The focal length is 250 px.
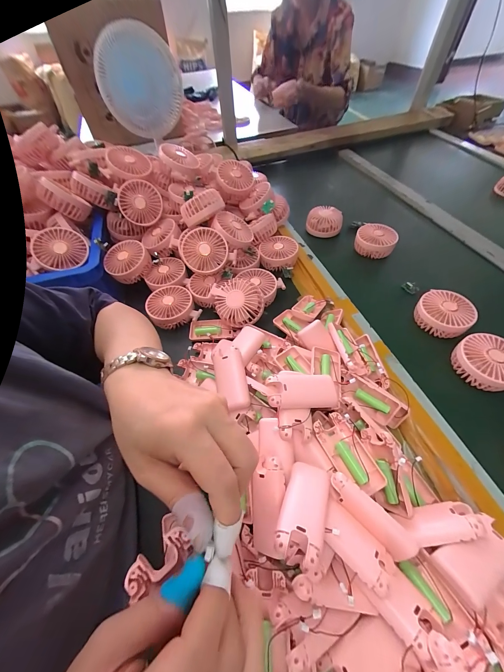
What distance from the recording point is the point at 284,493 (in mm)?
275

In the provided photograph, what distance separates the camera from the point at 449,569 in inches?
9.80

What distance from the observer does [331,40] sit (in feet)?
3.09

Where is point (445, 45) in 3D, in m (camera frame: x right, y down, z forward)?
(0.650, -0.976, 0.850)

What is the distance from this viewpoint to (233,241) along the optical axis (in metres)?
0.51

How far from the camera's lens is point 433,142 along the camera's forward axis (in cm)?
92.3

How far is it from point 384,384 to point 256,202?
0.47m

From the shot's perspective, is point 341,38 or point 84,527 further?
point 341,38

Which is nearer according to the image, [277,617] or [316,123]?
[277,617]

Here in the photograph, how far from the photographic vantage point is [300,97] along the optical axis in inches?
40.11

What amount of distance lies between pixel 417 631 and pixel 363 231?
63.6 cm

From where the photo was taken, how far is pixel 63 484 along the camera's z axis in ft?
0.82

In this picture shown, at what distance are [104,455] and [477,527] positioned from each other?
40.8 cm

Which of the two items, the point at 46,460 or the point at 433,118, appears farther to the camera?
the point at 433,118

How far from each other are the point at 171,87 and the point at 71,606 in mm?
1089

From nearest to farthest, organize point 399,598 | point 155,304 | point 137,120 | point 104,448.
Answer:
1. point 399,598
2. point 104,448
3. point 155,304
4. point 137,120

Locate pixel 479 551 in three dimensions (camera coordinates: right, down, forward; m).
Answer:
(0.230, 0.218, 0.256)

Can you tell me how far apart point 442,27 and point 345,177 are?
520 mm

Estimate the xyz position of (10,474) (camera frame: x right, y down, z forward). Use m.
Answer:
(-0.183, 0.105, 0.192)

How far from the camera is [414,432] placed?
0.36m

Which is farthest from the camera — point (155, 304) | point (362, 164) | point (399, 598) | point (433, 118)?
point (433, 118)

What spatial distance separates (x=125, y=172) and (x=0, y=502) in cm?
57.7

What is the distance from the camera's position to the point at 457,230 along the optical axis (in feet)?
1.98
